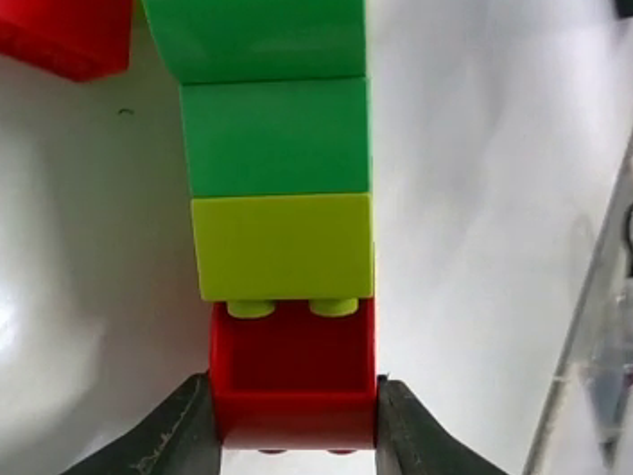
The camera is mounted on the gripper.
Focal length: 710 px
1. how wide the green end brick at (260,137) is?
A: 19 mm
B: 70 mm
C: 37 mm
A
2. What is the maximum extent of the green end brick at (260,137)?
32 mm
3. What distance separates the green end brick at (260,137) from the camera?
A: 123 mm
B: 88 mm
A
